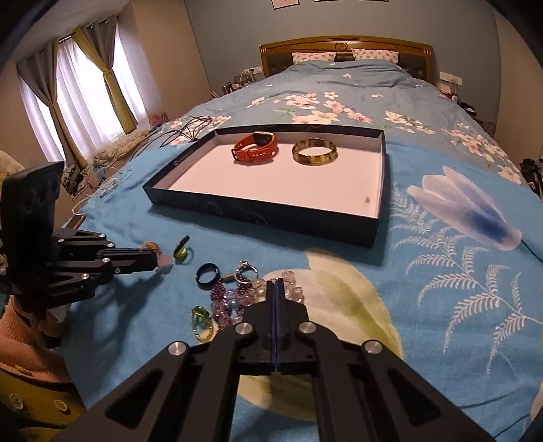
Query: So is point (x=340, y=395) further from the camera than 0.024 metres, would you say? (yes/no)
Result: yes
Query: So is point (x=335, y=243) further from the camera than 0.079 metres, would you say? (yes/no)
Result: yes
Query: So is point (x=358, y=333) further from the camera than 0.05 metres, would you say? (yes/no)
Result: yes
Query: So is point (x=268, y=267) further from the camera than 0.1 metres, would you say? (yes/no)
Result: yes
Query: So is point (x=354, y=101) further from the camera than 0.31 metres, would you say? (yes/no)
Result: yes
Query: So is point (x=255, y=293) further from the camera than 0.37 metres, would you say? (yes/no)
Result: no
